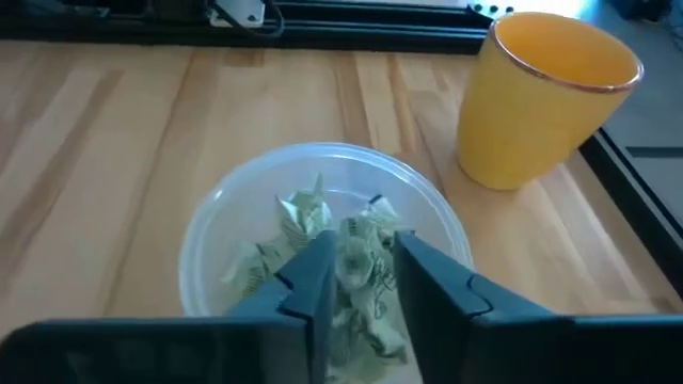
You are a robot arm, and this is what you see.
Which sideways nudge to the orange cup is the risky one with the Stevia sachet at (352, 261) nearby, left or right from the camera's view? Left.
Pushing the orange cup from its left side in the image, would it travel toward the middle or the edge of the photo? The edge.
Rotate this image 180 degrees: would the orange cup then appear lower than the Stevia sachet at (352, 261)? Yes.
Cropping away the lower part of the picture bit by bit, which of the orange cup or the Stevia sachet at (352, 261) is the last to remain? The orange cup.
